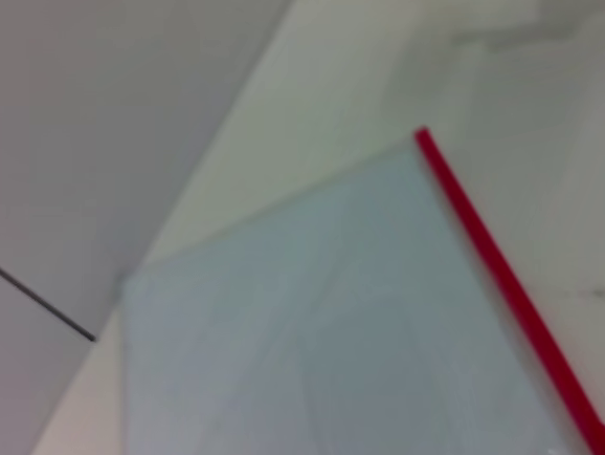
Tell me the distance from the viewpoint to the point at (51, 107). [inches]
~14.8 inches
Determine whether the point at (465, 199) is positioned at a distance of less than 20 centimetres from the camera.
nope
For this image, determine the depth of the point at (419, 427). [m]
~0.289 metres
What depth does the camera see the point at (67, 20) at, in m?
~0.378 metres
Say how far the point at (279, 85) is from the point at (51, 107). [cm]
~18.1 centimetres
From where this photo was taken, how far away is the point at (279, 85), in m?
~0.496 metres
